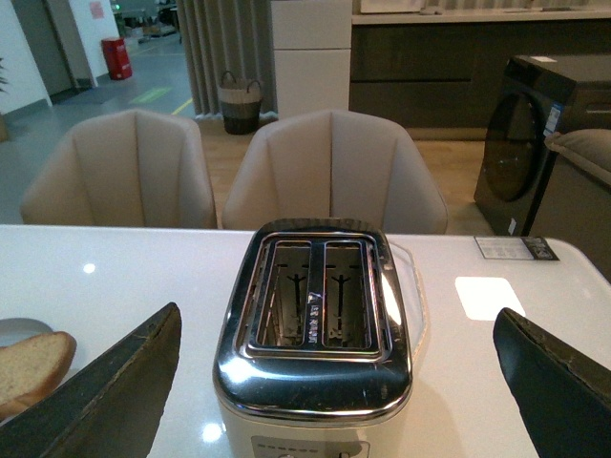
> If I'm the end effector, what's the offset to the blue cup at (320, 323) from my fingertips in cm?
I can't tell, because I don't see any blue cup.
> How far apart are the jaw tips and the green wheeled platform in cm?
I can't find the green wheeled platform in this picture.
